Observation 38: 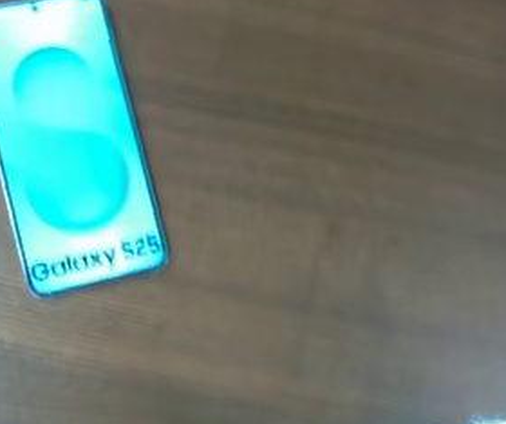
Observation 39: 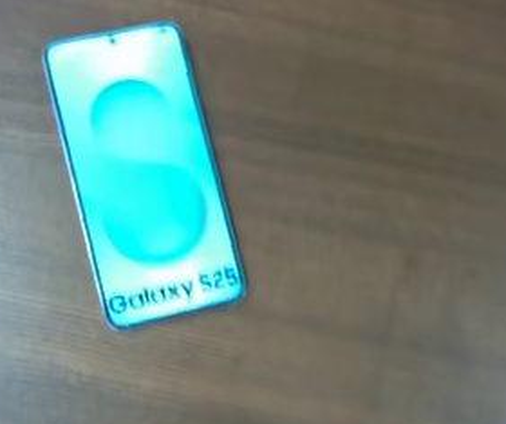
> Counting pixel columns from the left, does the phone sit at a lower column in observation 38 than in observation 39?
yes
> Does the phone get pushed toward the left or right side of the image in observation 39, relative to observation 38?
right
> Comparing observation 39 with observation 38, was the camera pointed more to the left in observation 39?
yes
